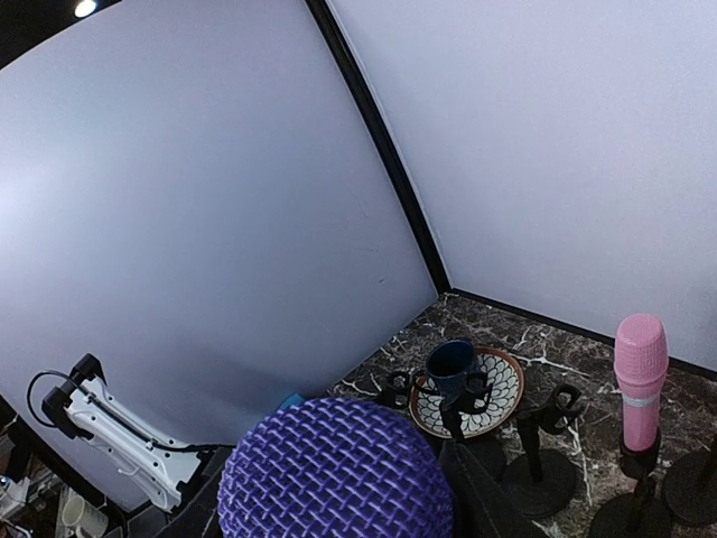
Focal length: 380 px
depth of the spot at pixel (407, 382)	517 millimeters
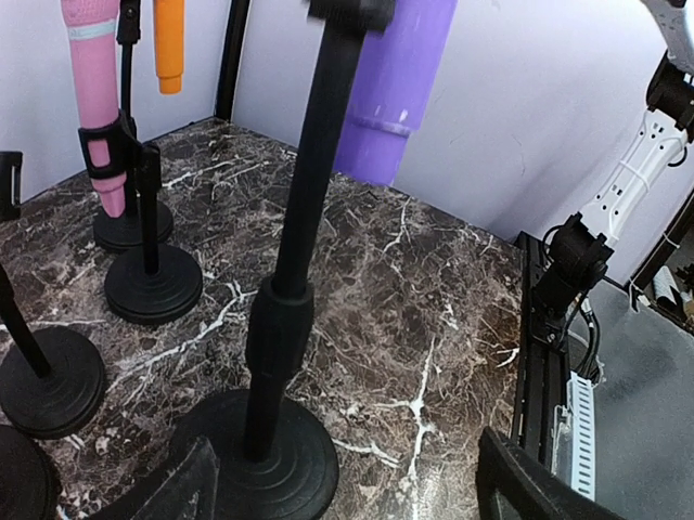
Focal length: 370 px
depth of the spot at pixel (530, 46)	510 millimeters
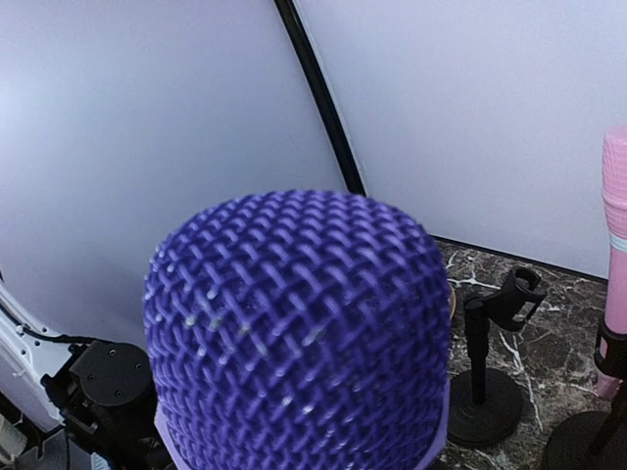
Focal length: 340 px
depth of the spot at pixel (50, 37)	427 millimeters
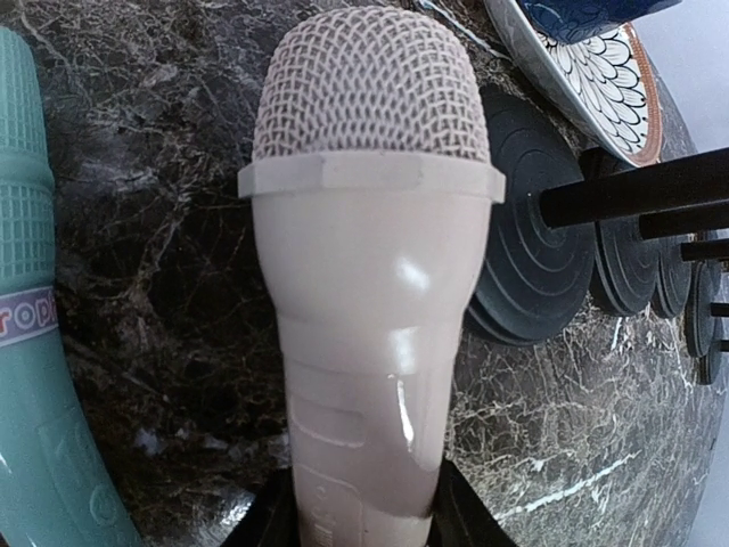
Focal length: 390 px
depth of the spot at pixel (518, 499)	163 millimeters
